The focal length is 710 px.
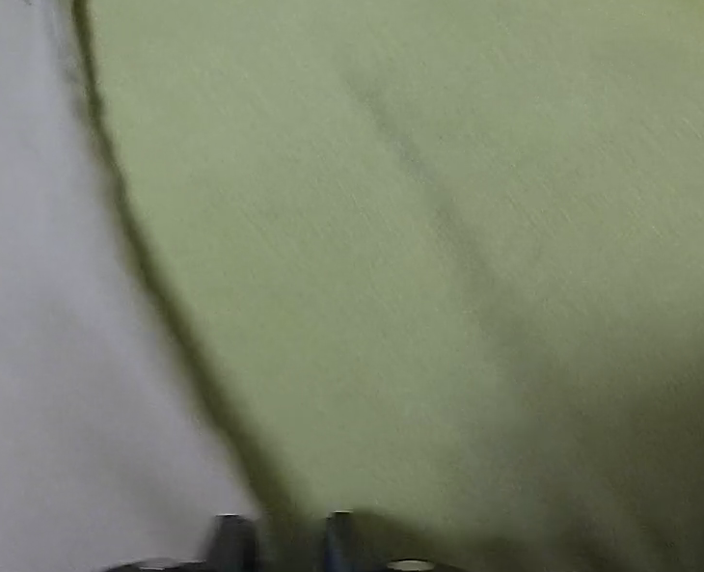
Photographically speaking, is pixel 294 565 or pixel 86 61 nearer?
pixel 294 565

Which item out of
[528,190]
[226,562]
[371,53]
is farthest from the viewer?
[371,53]

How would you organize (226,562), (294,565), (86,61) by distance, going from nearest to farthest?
(226,562) → (294,565) → (86,61)

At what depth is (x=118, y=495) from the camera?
0.625ft

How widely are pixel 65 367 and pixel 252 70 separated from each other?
5.11 inches

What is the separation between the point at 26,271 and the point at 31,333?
0.031 m

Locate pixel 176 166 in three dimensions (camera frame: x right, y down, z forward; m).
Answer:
(-0.063, -0.044, 0.255)

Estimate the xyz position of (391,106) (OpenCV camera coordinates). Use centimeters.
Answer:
(1.3, -5.7, 22.5)

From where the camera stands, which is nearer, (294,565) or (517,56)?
(294,565)

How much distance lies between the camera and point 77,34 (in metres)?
0.348

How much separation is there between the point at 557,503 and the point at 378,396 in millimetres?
53

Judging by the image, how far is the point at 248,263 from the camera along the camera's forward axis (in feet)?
0.709

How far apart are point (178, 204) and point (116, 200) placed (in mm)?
34

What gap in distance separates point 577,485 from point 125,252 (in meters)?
0.166

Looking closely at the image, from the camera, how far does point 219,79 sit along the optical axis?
0.272 meters

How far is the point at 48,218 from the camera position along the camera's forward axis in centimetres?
26.8

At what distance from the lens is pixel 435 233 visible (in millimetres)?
195

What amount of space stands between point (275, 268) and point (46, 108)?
0.581 feet

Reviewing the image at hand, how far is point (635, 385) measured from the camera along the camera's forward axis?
6.06 inches

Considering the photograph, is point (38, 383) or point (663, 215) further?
point (38, 383)

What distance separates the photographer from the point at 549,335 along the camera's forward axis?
0.168 meters

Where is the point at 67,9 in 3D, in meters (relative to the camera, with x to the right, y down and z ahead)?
(-0.155, -0.160, 0.364)

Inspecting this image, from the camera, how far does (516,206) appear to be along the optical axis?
0.621 feet
